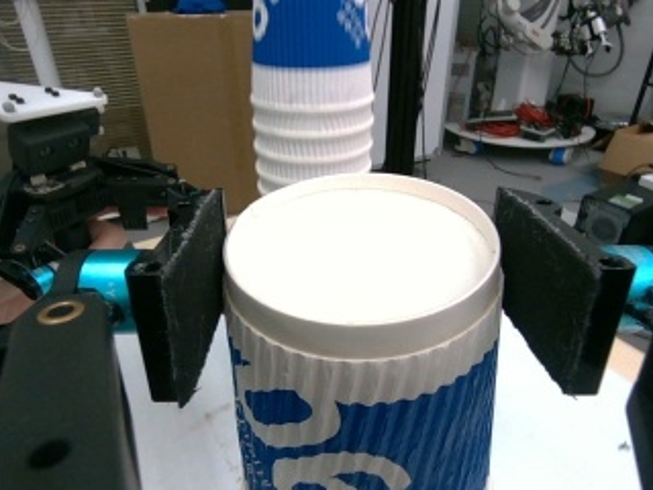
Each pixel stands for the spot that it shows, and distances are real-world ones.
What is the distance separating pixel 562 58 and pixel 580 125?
0.547 m

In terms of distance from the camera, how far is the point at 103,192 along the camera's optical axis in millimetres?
301

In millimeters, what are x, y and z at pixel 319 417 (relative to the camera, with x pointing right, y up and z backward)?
(-1, -32, -82)

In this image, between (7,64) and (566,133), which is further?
(566,133)

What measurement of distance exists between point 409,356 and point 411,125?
1.487 metres

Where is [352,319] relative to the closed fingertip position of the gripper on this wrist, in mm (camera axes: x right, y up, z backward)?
(-4, -6, 36)

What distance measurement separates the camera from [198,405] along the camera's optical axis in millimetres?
410

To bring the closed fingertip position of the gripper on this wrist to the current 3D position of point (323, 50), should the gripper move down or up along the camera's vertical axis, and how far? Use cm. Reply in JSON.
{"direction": "up", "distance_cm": 11.5}

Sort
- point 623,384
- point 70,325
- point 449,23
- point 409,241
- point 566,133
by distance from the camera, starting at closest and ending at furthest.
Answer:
point 70,325
point 409,241
point 623,384
point 449,23
point 566,133

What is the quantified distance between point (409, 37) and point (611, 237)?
0.927m

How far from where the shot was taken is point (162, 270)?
0.242 ft

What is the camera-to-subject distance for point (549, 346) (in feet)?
0.285

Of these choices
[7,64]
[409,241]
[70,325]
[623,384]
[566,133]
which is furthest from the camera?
[566,133]

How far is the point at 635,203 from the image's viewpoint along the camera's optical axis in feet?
4.714

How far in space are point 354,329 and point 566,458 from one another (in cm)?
37.7

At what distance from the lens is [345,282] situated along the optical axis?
8.6 centimetres

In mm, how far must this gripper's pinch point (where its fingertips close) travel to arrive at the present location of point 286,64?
178

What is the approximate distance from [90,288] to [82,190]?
0.249m

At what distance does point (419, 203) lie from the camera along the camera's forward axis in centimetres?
11.9

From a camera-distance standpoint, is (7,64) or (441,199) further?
(7,64)

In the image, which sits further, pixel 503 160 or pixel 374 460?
pixel 503 160

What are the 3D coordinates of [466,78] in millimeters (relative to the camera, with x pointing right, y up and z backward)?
(919, 1096, -2915)

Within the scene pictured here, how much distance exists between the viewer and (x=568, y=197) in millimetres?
2340

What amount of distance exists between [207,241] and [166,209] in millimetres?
246

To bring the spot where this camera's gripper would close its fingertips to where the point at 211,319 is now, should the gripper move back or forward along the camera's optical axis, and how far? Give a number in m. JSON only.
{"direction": "back", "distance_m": 0.018}

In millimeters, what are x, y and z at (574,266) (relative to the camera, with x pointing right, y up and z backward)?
(44, -4, -78)

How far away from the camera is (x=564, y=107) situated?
2975 mm
